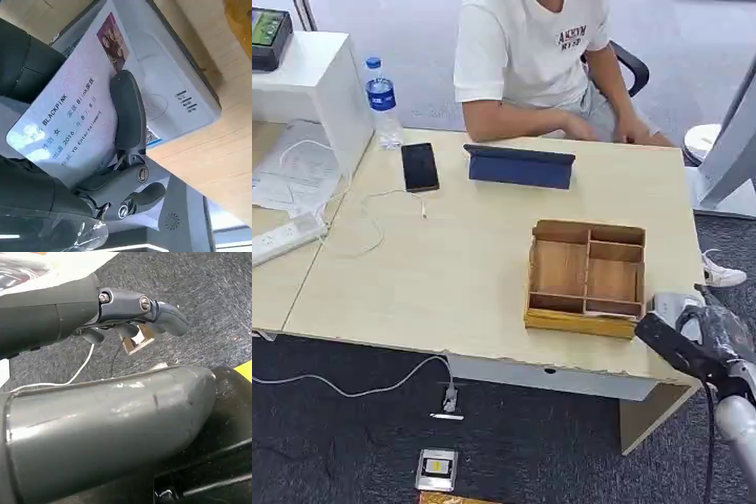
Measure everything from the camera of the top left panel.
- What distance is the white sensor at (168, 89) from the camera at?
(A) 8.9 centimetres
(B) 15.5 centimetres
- B
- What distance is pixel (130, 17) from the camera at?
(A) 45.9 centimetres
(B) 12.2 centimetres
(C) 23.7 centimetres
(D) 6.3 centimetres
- B
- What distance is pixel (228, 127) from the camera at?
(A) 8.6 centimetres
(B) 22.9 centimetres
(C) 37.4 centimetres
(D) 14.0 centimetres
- B
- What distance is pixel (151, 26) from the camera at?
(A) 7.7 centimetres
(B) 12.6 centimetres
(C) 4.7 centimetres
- B
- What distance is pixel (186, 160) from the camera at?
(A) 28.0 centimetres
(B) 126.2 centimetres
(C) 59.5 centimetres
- A
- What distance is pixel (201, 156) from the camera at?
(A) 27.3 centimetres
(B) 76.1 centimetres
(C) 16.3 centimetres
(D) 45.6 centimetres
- A
